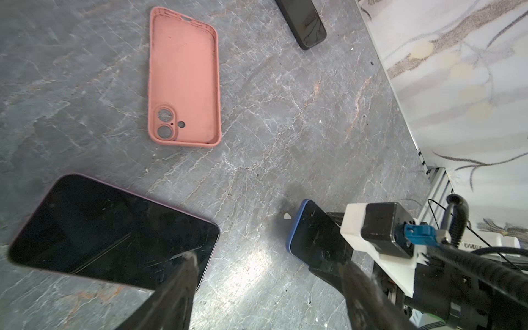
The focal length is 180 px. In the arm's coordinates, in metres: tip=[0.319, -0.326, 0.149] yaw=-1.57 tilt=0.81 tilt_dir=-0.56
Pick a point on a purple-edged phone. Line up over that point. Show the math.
Purple-edged phone: at (114, 231)
Where the gripper would land: (210, 233)
Error right in the image ≈ -0.085 m
Error up in the image ≈ 0.008 m
Image right, in the arm's axes = (cos(yaw), sin(yaw)) = (cos(-1.57), sin(-1.57)) = (0.001, -1.000)
Image up, in the arm's axes = (-sin(yaw), cos(yaw)) = (1.000, 0.001)
Move = error right · image right + error up · image up = -0.085 · (0.001, -1.000) + 0.008 · (1.000, 0.001) = (0.008, 0.085) m
New position = tip + move = (0.319, -0.326) + (0.008, 0.085) = (0.327, -0.241) m
Length of the move = √(0.008² + 0.085²) = 0.085 m
Lined up already (within 0.02 m)? 0.085 ≥ 0.02, so no
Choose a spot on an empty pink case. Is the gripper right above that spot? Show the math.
Empty pink case: at (184, 80)
Where the gripper would land: (210, 233)
Error right in the image ≈ -0.040 m
Error up in the image ≈ 0.164 m
Image right, in the arm's axes = (cos(yaw), sin(yaw)) = (cos(-1.57), sin(-1.57)) = (0.001, -1.000)
Image up, in the arm's axes = (-sin(yaw), cos(yaw)) = (1.000, 0.001)
Move = error right · image right + error up · image up = -0.040 · (0.001, -1.000) + 0.164 · (1.000, 0.001) = (0.164, 0.040) m
New position = tip + move = (0.319, -0.326) + (0.164, 0.040) = (0.483, -0.286) m
Length of the move = √(0.164² + 0.040²) = 0.169 m
Lined up (within 0.02 m)? 0.169 ≥ 0.02, so no
